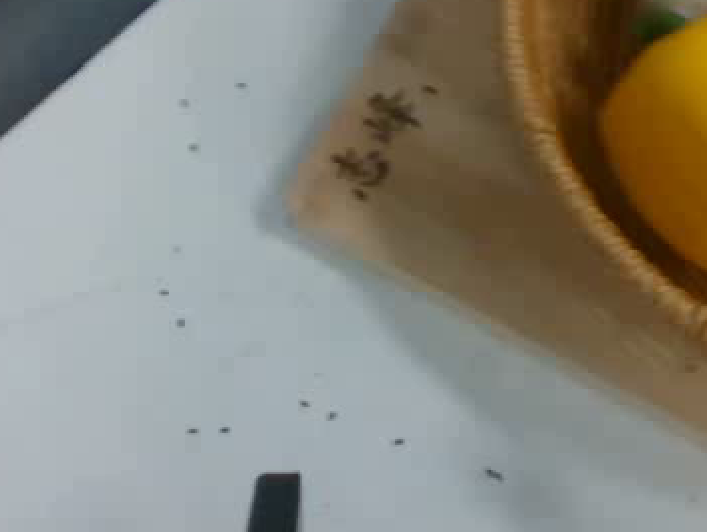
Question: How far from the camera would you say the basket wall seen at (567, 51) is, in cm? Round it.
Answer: 41 cm

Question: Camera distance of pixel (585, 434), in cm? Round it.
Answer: 39 cm

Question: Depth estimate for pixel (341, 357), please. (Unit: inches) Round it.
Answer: 16 in

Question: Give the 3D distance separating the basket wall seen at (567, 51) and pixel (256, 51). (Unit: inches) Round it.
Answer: 4 in

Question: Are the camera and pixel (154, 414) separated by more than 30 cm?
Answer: Yep

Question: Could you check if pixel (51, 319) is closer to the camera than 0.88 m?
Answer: Yep

